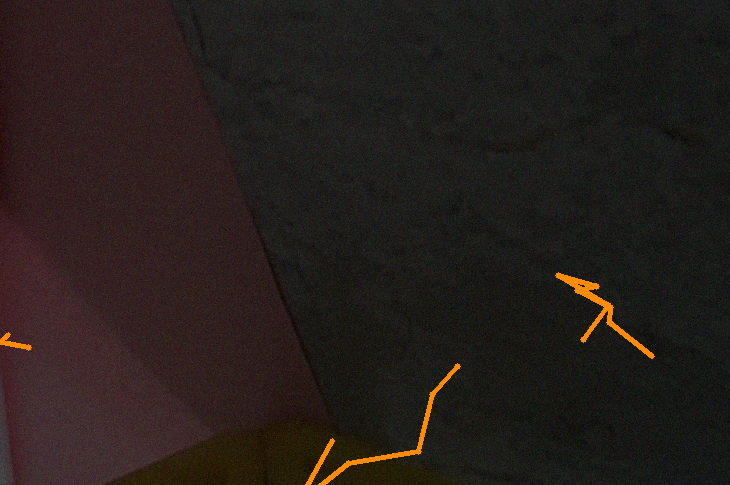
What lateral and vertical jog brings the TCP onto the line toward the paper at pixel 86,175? Move 2.1 cm to the left and 2.8 cm up.
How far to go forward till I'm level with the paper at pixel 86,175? Close to 1.7 cm.
